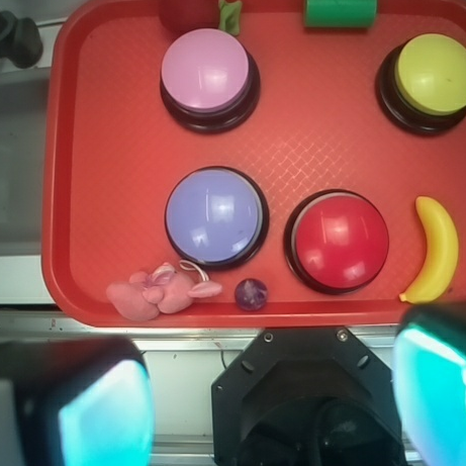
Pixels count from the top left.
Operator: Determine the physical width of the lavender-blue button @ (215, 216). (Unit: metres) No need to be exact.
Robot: Roughly 0.08 metres.
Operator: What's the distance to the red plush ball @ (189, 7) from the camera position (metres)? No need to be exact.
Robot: Roughly 0.26 metres from the viewpoint.
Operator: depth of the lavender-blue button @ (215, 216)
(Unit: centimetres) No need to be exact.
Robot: Somewhere near 25 centimetres.
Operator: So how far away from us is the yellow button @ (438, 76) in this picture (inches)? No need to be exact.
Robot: 10 inches.
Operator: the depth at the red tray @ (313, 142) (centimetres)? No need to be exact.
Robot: It's roughly 29 centimetres from the lens.
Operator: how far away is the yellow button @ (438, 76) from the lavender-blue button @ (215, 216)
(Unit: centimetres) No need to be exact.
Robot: It comes to 21 centimetres.
